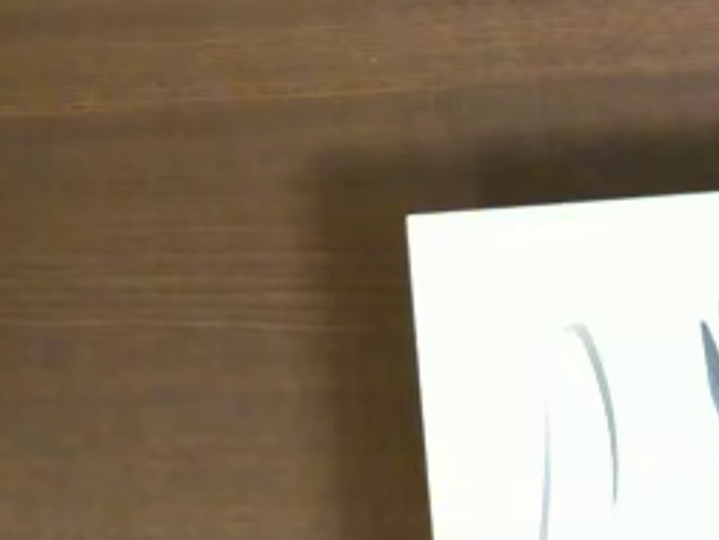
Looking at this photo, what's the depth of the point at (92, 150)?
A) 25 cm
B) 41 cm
B
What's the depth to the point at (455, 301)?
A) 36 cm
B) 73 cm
A
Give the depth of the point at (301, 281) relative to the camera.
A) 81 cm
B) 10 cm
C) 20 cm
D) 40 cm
D
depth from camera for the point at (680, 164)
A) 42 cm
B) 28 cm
A
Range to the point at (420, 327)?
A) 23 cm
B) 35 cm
B
